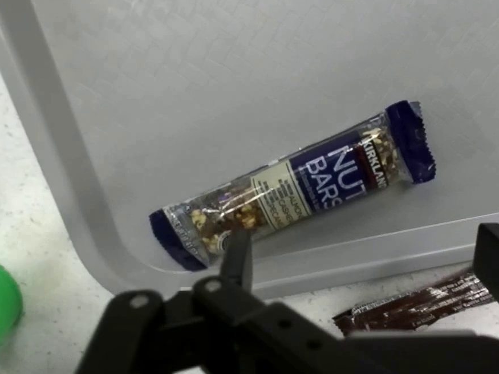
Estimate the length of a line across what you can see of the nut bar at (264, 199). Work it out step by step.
True size ≈ 16.1 cm
Edge pixels: (158, 241), (425, 136)
Size in the image = √((425 - 158)² + (241 - 136)²) = 287 px
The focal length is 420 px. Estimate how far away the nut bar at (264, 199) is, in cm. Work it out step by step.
Distance from the camera = focal length · true size / size in the image = 420 · 16.1 / 287 = 23.6 cm
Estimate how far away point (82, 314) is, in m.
0.27
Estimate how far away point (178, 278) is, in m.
0.26
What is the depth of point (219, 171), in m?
0.24
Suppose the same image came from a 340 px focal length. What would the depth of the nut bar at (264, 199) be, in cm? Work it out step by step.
Distance from the camera = focal length · true size / size in the image = 340 · 16.1 / 287 = 19.1 cm
